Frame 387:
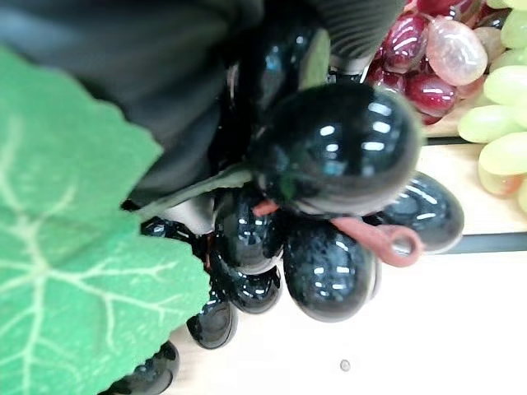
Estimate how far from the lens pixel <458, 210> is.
7.8 centimetres.
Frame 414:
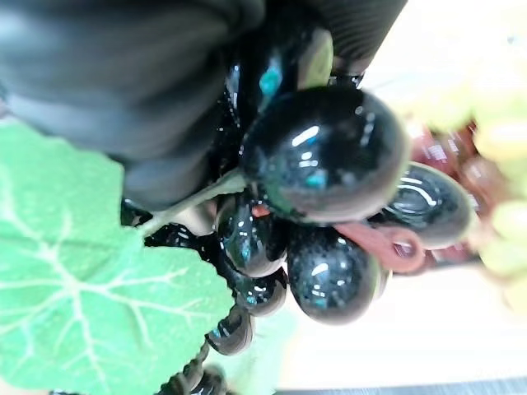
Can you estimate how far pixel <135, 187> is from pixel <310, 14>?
5.9 centimetres.
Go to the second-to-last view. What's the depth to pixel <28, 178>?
3.7 centimetres.
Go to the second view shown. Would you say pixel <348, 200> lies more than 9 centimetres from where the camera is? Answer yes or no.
No.
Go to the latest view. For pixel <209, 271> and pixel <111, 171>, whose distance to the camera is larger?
Pixel <209, 271>.
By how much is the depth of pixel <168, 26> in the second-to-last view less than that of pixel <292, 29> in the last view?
2.1 centimetres.
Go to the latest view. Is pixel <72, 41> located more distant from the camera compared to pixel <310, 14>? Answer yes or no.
No.
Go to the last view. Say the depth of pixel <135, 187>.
6.2 centimetres.
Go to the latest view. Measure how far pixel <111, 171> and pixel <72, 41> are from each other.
2.4 centimetres.
